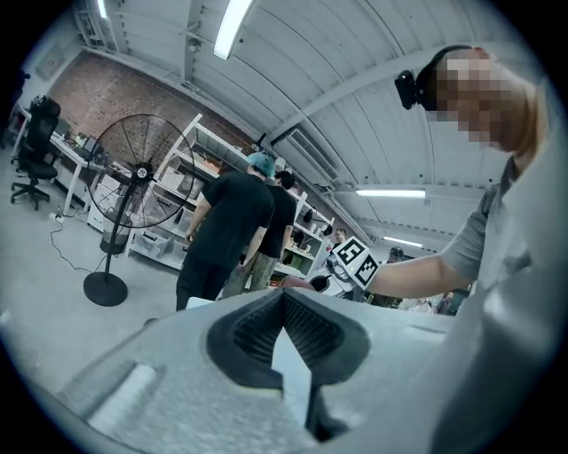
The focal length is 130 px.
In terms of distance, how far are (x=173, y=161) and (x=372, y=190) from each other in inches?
131.39

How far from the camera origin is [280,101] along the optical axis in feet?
5.427

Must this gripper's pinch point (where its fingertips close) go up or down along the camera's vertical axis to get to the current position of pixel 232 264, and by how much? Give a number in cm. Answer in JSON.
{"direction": "down", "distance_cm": 23.6}

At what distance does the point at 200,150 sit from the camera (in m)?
1.860

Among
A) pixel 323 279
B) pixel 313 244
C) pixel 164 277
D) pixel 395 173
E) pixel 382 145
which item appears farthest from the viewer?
pixel 313 244

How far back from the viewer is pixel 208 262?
0.782 metres

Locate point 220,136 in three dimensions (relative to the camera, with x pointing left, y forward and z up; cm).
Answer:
(112.6, 203.5, 157.2)

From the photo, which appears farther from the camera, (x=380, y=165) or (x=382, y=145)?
(x=380, y=165)

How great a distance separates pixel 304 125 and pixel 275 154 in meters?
0.826

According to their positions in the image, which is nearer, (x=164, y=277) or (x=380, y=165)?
(x=164, y=277)

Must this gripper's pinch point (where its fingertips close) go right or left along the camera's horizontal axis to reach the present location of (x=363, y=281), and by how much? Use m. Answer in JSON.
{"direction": "right", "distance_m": 0.154}

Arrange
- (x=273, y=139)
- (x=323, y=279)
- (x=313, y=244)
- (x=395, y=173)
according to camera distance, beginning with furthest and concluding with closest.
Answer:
1. (x=313, y=244)
2. (x=273, y=139)
3. (x=395, y=173)
4. (x=323, y=279)

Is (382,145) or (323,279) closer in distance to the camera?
(323,279)

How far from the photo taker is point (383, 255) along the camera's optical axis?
15.589ft

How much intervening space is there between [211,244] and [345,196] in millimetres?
3670

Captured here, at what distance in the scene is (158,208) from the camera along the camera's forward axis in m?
1.219

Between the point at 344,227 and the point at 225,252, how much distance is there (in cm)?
441.7

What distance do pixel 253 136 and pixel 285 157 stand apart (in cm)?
76.8

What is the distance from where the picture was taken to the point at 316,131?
184.9cm

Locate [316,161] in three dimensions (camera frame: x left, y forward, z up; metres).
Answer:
(-0.615, 2.294, 1.146)

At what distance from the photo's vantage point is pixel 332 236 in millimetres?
4081

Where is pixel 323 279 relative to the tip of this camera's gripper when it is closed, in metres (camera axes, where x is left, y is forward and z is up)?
(-0.089, 0.187, -0.080)

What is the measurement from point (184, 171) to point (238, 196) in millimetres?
1696

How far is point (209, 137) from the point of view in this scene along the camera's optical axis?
153.4 centimetres

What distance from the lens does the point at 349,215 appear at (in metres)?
3.680

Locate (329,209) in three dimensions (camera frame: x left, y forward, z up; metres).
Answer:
(-1.391, 3.841, 0.422)

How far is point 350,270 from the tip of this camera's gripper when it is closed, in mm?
179
